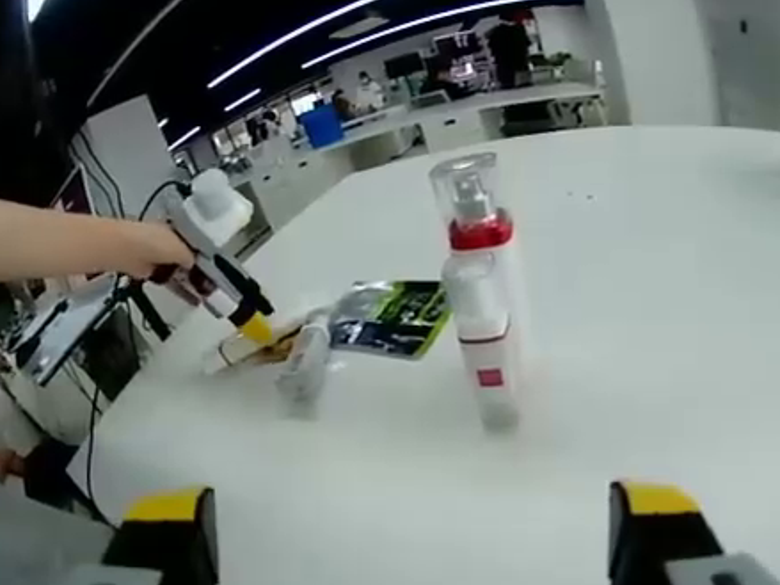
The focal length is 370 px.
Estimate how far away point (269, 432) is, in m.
0.314
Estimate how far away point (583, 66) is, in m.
3.061
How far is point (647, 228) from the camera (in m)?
0.385
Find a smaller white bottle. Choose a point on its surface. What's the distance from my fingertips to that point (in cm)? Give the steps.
Where the fingertips would meet: pixel (441, 476), depth ≈ 12.8 cm
Smaller white bottle: pixel (475, 288), depth ≈ 19.3 cm
Forward = object depth - fingertip depth = 19.3 - 12.8 = 6.5 cm
Right of the fingertips ≈ 2.2 cm
Down from the fingertips ≈ -7.4 cm
Straight-line distance = sqrt(forward^2 + right^2 + down^2) = sqrt(6.5^2 + 2.2^2 + (-7.4)^2) = 10.1 cm
